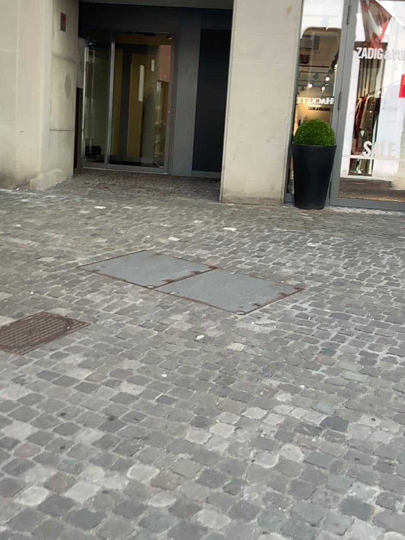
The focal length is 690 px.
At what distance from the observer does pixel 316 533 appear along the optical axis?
6.89 ft

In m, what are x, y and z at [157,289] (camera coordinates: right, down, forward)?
(-0.28, 0.12, 4.35)

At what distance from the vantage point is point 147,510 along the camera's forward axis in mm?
2167

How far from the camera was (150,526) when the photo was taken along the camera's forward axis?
2.09 m

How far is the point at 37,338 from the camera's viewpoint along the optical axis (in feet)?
11.4

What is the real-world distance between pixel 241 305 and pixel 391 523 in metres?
2.05

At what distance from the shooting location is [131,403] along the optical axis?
112 inches

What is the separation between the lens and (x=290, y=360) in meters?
3.33

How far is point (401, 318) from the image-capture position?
13.1ft

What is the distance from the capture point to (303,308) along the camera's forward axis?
4.09 meters

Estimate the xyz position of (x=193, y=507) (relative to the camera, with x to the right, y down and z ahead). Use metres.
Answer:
(-0.03, 0.74, 2.19)

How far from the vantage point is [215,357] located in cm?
334

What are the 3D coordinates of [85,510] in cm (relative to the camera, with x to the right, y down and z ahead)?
(-36, 73, 215)

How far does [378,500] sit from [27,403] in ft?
4.57
